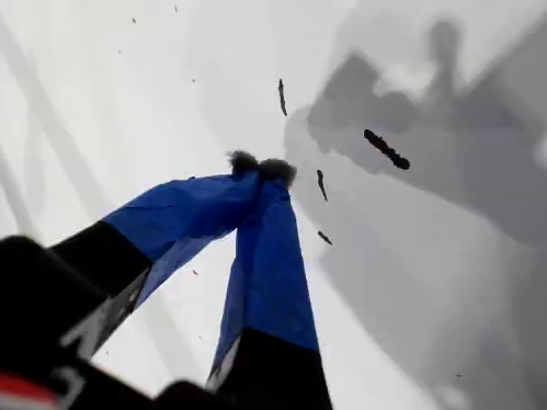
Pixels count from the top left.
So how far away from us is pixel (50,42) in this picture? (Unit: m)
About 0.363 m
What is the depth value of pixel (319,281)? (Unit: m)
About 0.208 m
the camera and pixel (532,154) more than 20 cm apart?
Nope
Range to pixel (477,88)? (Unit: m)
About 0.146 m
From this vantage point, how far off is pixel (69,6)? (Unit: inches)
About 12.8 in
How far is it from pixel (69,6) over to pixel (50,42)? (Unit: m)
About 0.049 m
